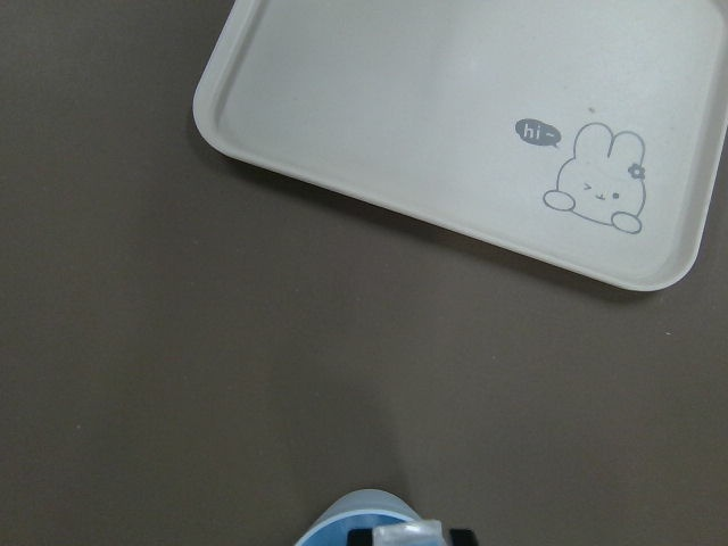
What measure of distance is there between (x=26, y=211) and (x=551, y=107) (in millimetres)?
327

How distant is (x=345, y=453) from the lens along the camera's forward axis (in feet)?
0.953

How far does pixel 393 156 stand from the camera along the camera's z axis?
1.053ft

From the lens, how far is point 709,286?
0.307m

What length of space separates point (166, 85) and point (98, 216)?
92mm

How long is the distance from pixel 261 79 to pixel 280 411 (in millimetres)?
203

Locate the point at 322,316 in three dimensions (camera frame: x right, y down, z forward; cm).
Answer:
(-2.5, 2.6, 30.5)

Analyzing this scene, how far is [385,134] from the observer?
32.4 centimetres

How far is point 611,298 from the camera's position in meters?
0.306

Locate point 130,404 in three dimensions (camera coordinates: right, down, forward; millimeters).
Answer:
(-132, 75, 296)

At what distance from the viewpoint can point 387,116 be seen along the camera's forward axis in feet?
1.070

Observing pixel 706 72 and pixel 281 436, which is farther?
pixel 706 72

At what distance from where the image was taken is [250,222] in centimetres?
31.5

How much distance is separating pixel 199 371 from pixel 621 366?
240 millimetres

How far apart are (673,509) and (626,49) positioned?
0.904ft

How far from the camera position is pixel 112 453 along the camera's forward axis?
0.291 meters

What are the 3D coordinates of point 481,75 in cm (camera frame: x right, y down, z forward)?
(7.3, -12.3, 33.1)

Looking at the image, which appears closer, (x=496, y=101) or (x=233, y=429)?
(x=233, y=429)

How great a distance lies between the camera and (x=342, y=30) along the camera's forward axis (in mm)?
337

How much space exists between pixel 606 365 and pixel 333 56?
0.818 feet

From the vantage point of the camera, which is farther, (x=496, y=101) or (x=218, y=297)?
(x=496, y=101)
